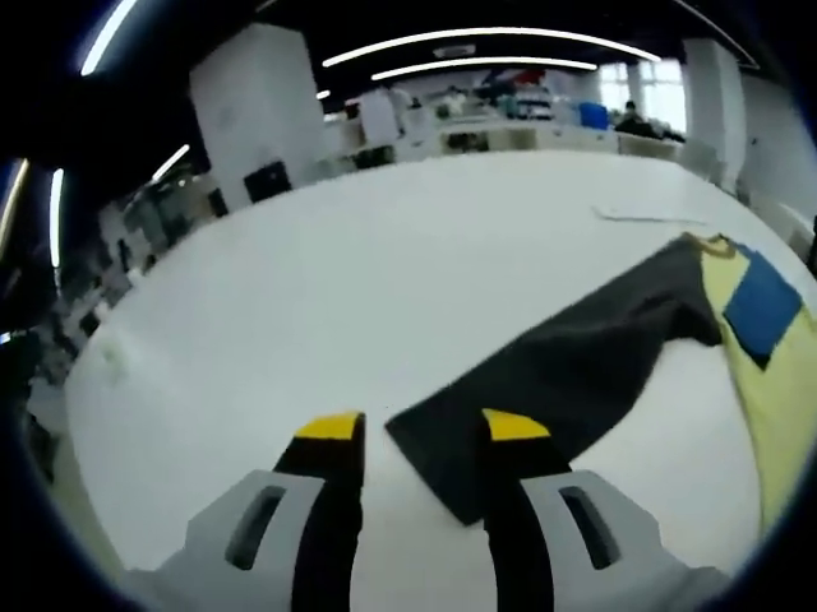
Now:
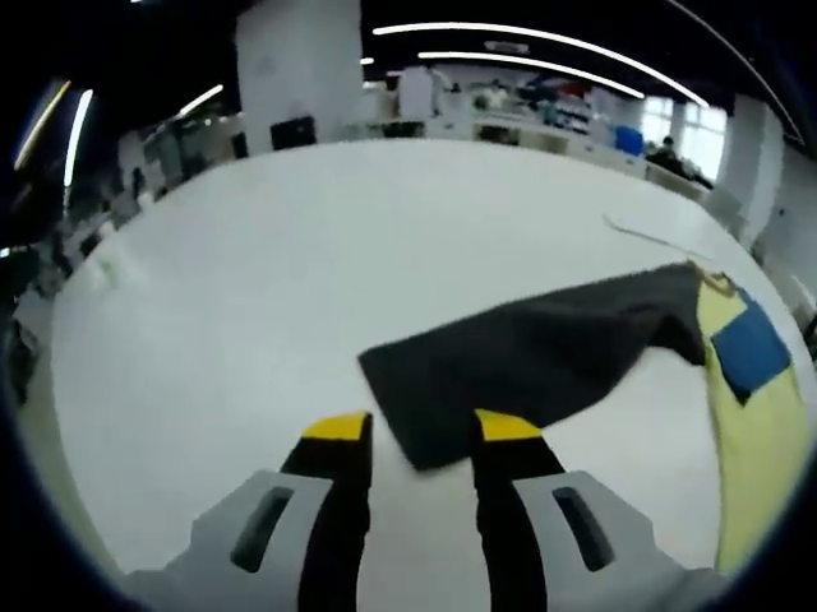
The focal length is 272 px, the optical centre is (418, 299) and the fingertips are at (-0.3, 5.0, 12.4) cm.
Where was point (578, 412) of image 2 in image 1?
[606, 433]
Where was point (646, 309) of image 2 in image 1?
[658, 305]
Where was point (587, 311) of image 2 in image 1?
[601, 322]
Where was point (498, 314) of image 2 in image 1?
[514, 350]
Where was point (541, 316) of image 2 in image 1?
[557, 344]
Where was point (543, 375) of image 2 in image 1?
[567, 405]
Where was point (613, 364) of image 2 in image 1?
[634, 371]
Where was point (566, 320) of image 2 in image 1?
[583, 338]
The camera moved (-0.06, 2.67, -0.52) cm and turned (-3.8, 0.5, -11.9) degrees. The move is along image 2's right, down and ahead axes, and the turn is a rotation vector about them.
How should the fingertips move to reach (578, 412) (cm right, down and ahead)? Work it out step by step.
In image 1: (606, 433)
Lens distortion: too large to triangulate
Estimated depth ≈ 13.6 cm
Right of the camera ≈ 9.9 cm
Down from the camera ≈ 7.0 cm
Offset = (right, down, depth) - fingertips = (9.9, 7.0, 13.6) - (-0.3, 5.0, 12.4) = (10.2, 2.0, 1.2) cm
Between the fingers? no
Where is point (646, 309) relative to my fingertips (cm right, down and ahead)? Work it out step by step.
In image 1: (658, 305)
Lens distortion: too large to triangulate
Estimated depth ≈ 19.0 cm
Right of the camera ≈ 21.6 cm
Down from the camera ≈ 1.0 cm
Offset = (right, down, depth) - fingertips = (21.6, 1.0, 19.0) - (-0.3, 5.0, 12.4) = (21.9, -4.0, 6.6) cm
Between the fingers? no
